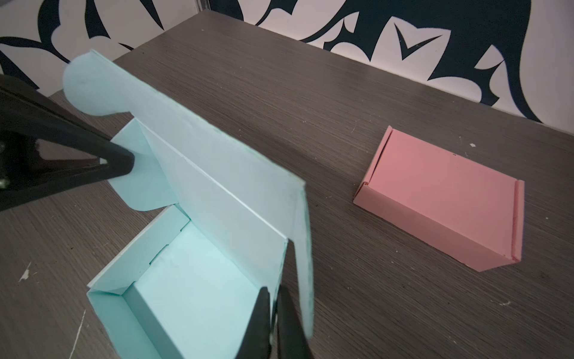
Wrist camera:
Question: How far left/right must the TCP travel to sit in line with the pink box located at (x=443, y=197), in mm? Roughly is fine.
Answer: 183 mm right

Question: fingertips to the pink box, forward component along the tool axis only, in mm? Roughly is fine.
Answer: 130 mm

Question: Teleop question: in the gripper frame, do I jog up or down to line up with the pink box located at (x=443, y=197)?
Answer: down

